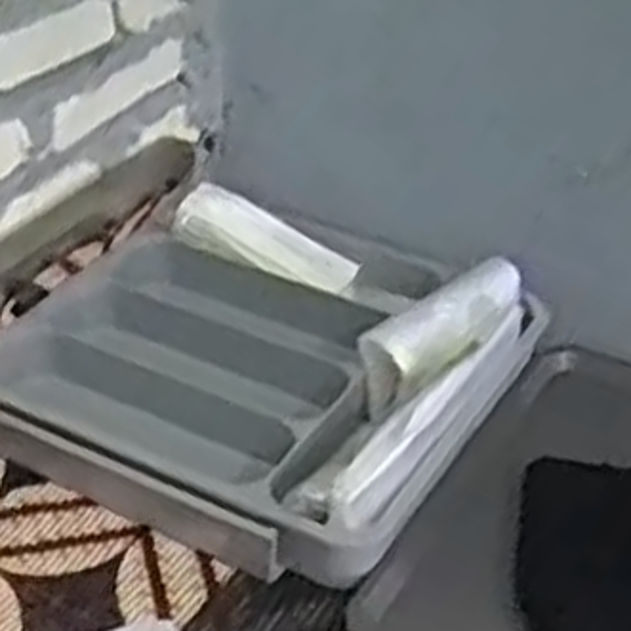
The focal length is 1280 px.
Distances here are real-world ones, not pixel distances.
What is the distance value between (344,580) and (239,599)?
0.070m

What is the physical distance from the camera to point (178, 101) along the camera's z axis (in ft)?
3.816

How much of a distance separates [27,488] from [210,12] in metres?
0.487

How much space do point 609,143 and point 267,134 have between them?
333 mm

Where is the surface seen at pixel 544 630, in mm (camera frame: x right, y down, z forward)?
(141, 194, 781)

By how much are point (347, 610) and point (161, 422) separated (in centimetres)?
23.2

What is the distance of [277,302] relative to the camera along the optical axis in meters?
1.068

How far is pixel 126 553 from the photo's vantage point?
33.71 inches

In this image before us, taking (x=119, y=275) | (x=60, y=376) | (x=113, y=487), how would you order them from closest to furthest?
(x=113, y=487) → (x=60, y=376) → (x=119, y=275)

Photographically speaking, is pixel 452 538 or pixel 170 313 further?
pixel 170 313

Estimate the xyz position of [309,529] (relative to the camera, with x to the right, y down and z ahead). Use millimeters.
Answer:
(-4, 135, 804)

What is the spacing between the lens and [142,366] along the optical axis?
0.967 metres

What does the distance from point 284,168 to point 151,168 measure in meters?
0.225

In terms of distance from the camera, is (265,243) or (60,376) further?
(265,243)

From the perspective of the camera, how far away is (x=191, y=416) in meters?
0.940

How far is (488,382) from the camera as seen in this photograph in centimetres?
94.2

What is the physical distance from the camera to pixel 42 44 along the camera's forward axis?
0.973 meters

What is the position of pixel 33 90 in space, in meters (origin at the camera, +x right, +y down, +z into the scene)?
(-0.214, -0.170, 0.978)

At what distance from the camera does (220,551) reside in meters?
0.846

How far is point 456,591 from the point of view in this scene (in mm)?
960

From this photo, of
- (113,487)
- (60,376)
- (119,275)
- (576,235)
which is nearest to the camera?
(113,487)

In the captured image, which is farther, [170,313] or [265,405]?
[170,313]

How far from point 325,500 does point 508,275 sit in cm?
29.7
